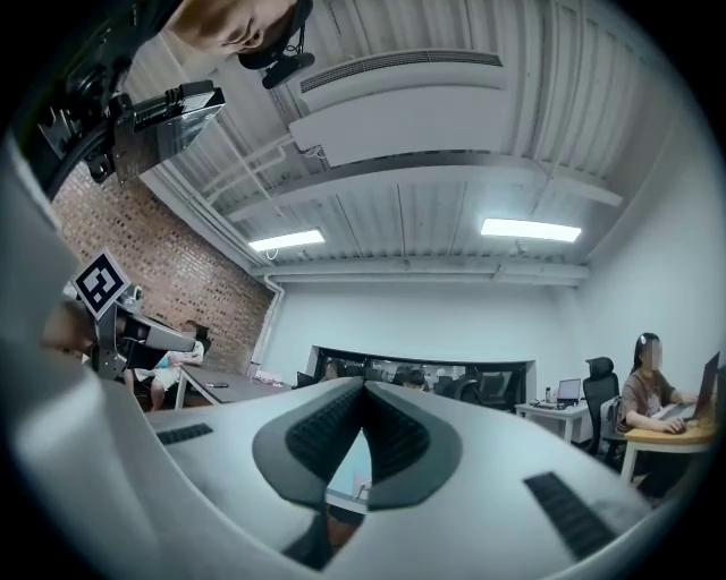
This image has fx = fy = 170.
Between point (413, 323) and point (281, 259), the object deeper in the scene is point (281, 259).
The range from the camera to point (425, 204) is 1.85 m.
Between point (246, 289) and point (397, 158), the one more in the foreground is point (397, 158).
